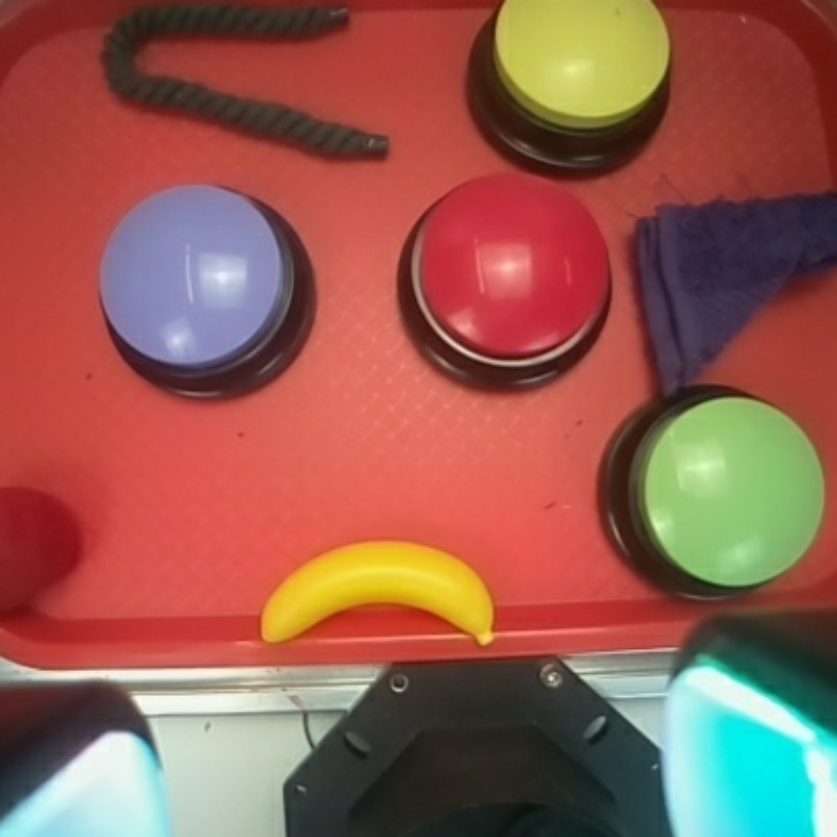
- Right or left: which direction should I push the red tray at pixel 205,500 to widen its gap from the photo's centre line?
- left
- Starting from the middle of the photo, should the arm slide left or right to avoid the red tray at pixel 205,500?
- right
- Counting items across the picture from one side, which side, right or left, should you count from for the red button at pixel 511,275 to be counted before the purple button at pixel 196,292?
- right
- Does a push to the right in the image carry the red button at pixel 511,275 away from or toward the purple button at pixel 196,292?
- away from
